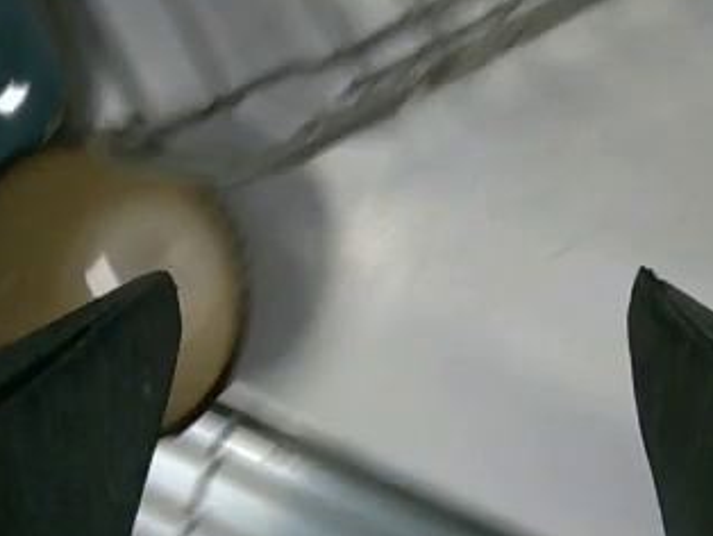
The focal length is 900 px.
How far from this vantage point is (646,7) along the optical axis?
316 mm

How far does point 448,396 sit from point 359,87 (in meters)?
0.127

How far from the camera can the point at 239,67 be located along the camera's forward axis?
353 millimetres

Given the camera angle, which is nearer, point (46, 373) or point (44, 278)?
point (46, 373)

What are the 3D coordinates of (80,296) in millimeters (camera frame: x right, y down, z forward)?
(-105, 10, 353)

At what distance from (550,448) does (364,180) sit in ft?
0.421

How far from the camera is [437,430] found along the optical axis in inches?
14.29

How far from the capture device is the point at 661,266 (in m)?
0.332

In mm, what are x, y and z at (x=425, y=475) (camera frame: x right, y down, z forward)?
(28, 83, 367)

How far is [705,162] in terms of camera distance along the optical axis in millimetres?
321

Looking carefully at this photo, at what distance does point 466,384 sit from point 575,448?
0.049 metres

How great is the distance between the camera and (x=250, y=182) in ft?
1.187

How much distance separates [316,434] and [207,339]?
0.239 ft

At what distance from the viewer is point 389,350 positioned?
1.186ft

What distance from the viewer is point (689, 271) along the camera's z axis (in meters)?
0.329

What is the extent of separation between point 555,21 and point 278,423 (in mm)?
195

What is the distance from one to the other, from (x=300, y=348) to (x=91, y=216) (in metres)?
0.097

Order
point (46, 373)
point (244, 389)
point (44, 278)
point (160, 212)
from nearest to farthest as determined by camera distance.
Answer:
point (46, 373)
point (160, 212)
point (44, 278)
point (244, 389)

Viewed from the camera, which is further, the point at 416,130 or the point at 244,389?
the point at 244,389

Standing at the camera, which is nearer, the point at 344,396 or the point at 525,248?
the point at 525,248

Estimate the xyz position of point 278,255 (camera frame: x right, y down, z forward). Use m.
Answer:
(-0.031, -0.006, 0.365)

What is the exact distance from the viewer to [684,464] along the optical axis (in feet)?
0.373

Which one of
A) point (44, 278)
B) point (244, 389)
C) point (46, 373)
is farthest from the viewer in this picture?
point (244, 389)
